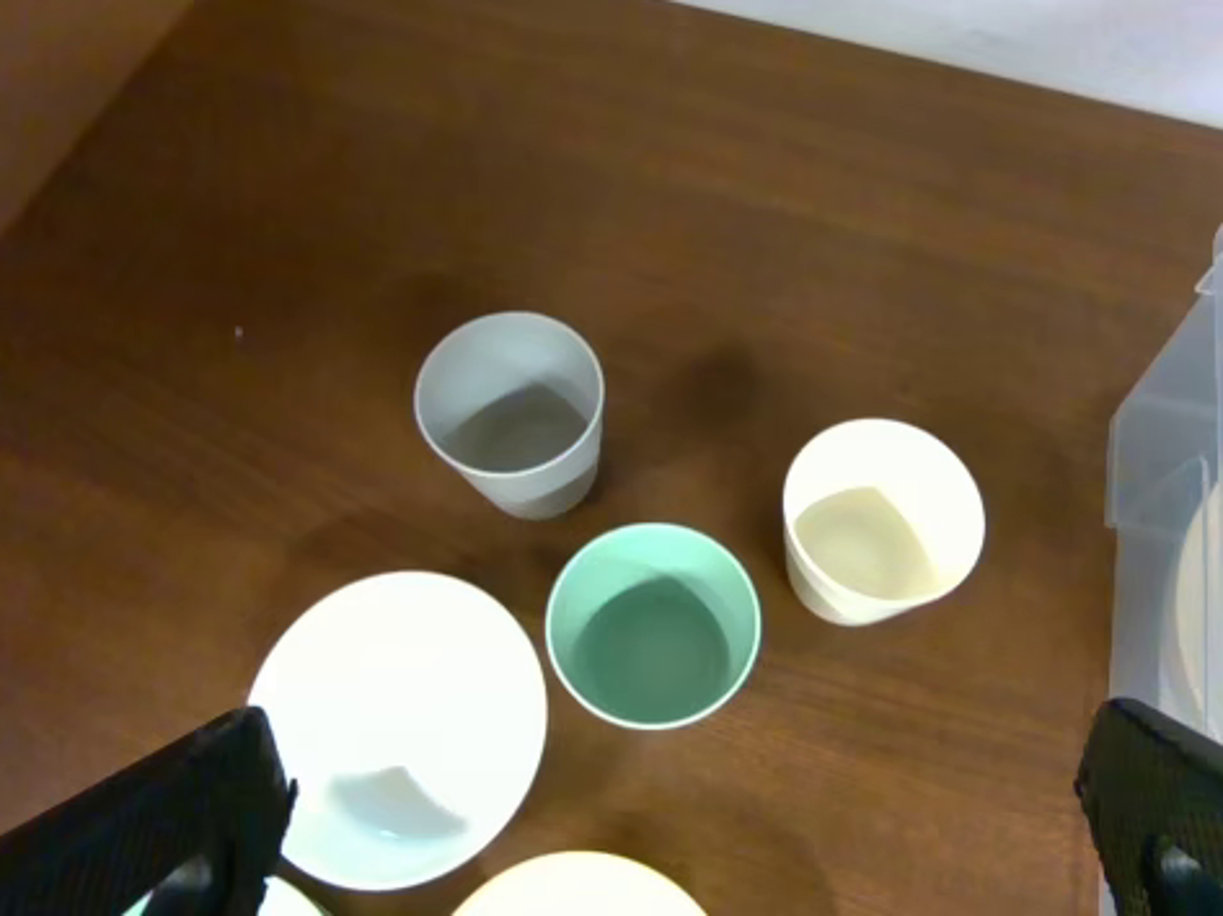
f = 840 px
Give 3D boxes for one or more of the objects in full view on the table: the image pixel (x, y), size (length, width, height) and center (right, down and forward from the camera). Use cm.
- green cup: [652, 624]; [8.1, 6.8, 7.2]; [1.9, 7.4, 35.8] cm
- gray cup: [513, 402]; [7.8, 7.8, 8.6]; [-3.9, -1.0, 39.4] cm

